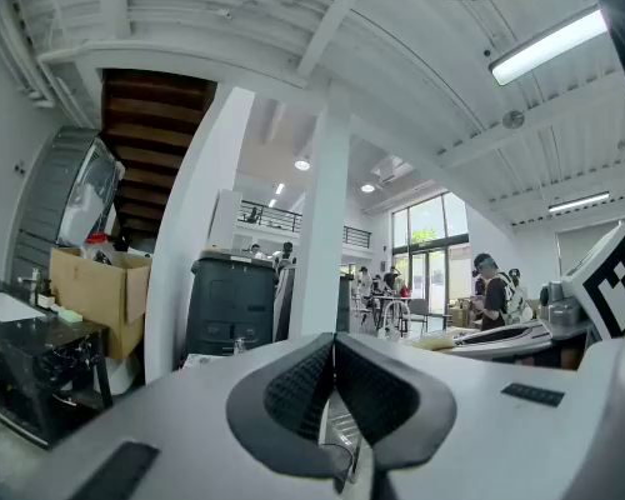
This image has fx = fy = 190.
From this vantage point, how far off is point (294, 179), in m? 5.528
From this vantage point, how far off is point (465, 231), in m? 4.760
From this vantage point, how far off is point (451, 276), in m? 5.035
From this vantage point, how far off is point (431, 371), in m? 0.057
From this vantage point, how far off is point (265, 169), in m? 5.134
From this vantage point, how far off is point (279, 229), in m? 6.211
